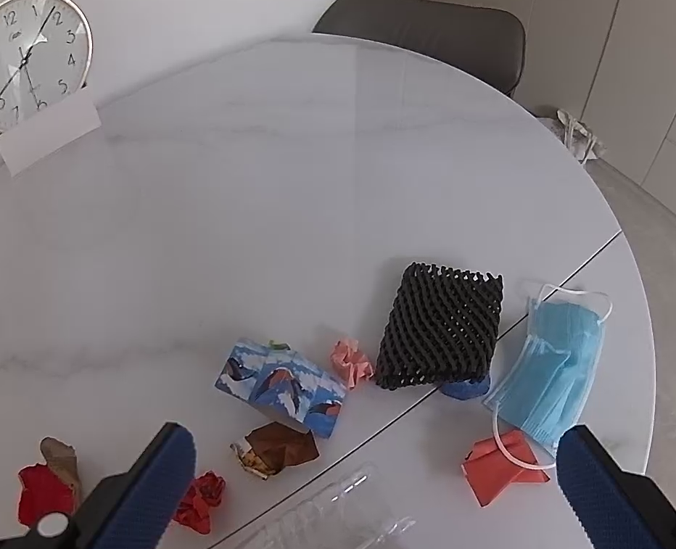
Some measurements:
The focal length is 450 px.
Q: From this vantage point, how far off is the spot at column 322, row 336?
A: About 39.9 centimeters
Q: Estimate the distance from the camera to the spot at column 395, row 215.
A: About 49.4 centimeters
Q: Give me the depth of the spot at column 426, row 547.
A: About 27.8 centimeters
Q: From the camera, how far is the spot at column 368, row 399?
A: About 35.8 centimeters
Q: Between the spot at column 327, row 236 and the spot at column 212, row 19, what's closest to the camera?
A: The spot at column 327, row 236
